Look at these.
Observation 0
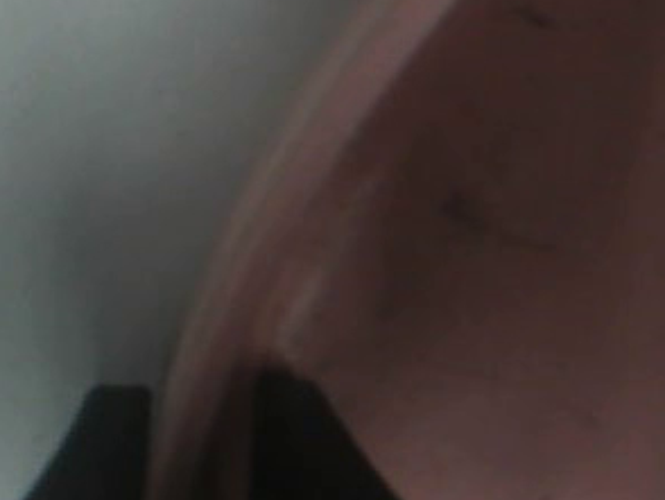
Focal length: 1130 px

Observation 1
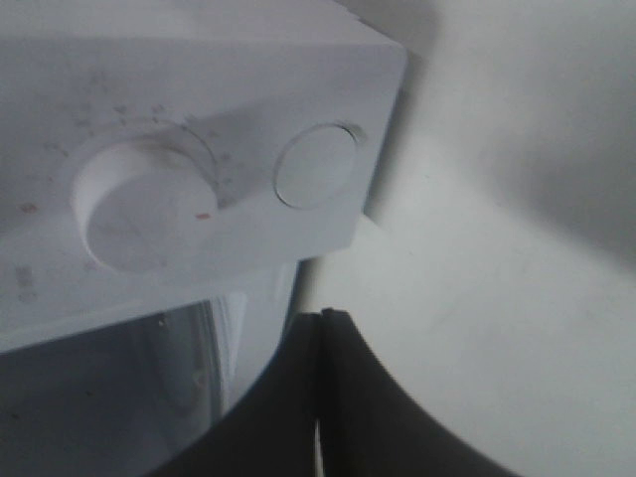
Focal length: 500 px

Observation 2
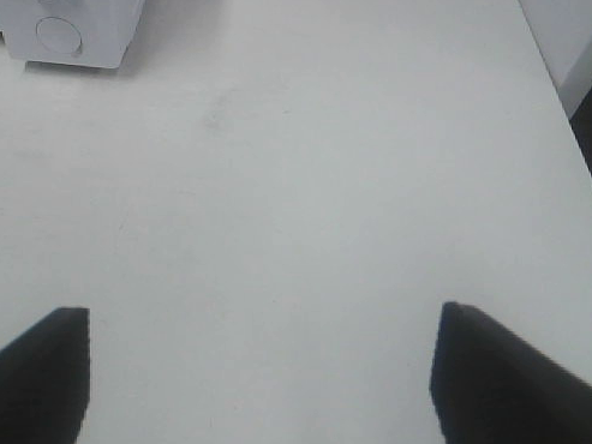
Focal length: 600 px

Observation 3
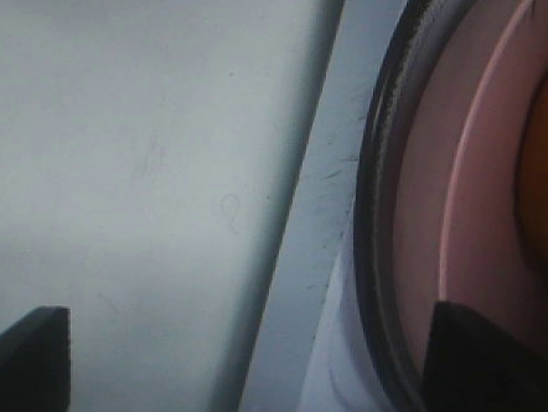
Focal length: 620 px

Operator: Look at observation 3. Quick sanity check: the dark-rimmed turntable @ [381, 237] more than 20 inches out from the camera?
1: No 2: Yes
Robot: 1
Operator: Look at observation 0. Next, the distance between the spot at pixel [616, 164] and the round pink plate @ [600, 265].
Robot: 0.5 inches
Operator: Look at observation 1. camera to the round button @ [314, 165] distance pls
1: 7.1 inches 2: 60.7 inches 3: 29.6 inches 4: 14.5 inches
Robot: 1
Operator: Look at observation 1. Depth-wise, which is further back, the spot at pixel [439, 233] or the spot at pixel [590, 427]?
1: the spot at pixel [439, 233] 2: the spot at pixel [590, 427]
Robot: 1
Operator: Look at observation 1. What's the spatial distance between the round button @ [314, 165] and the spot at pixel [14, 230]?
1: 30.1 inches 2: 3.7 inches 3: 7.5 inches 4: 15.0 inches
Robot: 2
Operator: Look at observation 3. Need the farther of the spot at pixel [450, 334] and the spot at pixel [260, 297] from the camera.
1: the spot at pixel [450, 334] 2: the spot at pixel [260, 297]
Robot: 2
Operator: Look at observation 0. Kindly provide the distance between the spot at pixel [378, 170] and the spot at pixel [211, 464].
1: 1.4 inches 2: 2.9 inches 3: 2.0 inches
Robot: 1
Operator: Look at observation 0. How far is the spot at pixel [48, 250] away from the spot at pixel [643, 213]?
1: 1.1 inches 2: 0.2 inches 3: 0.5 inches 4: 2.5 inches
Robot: 4
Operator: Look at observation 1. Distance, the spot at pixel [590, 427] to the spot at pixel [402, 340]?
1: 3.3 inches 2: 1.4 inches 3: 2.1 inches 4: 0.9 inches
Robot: 1
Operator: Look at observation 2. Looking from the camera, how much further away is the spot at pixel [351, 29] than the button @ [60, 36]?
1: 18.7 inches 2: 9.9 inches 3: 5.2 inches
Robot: 3
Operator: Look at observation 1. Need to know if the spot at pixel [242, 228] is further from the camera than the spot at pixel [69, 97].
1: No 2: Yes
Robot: 2
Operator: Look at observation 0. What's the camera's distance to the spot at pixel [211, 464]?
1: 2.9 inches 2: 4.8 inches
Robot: 2
